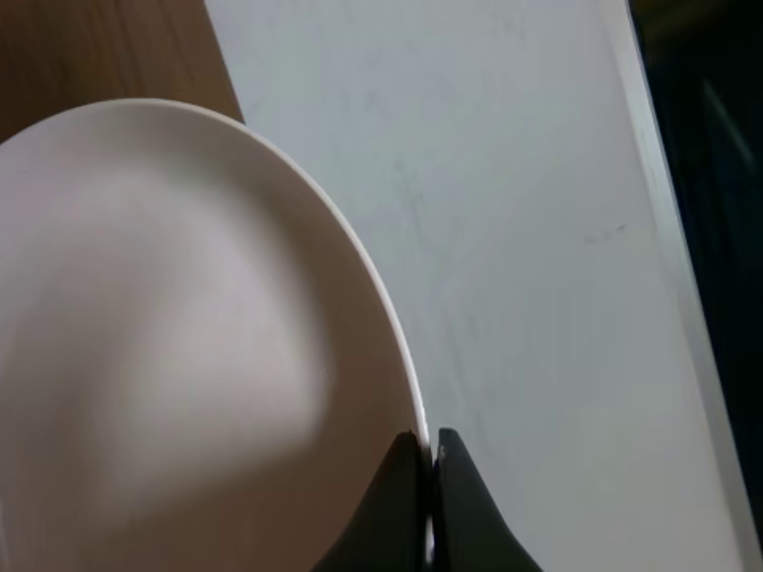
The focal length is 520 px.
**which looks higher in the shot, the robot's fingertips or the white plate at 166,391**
the white plate at 166,391

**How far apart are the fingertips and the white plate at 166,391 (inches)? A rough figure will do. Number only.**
3

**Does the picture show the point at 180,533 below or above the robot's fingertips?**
below

